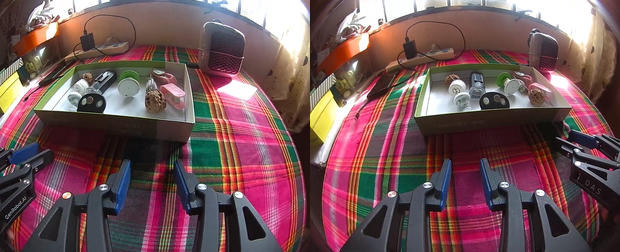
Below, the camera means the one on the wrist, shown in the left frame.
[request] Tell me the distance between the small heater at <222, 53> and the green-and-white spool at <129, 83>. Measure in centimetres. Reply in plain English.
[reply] The distance separating the small heater at <222, 53> and the green-and-white spool at <129, 83> is roughly 21.2 centimeters.
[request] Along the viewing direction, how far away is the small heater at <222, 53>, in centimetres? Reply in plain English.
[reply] The picture puts the small heater at <222, 53> at a depth of 21.4 centimeters.
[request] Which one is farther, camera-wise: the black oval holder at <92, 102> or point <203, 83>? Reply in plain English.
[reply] From the camera's viewpoint, the farther of the black oval holder at <92, 102> and point <203, 83> is point <203, 83>.
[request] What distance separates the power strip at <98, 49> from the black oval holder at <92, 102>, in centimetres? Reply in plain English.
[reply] The estimated distance from the black oval holder at <92, 102> to the power strip at <98, 49> is 31.9 centimeters.
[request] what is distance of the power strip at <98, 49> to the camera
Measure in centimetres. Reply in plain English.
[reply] Seen from the camera, the power strip at <98, 49> lies at a depth of 35.0 centimeters.
